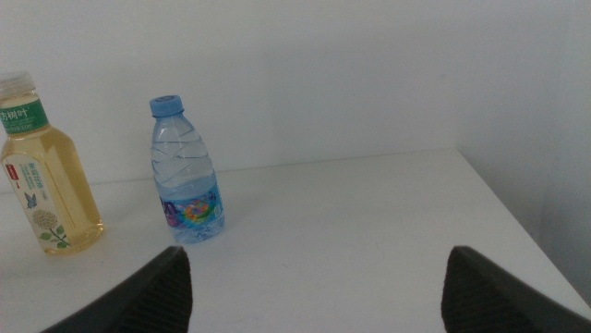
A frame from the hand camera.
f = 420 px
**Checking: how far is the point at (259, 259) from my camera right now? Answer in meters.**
Roughly 0.434 m.

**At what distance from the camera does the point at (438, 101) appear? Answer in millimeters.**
That's 605 mm.

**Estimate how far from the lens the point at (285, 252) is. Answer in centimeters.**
It's about 44.0 cm away.

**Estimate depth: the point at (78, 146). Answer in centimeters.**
Estimated at 64.8 cm.

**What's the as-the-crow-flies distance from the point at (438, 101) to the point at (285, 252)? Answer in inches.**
Straight line: 12.9 in.

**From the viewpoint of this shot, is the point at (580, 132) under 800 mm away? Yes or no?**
yes

